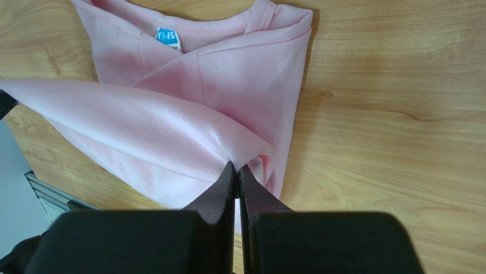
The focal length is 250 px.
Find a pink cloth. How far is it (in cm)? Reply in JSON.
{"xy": [194, 112], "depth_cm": 16.4}
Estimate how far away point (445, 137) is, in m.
0.149
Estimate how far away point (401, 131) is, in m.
0.160
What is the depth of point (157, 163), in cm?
16.7
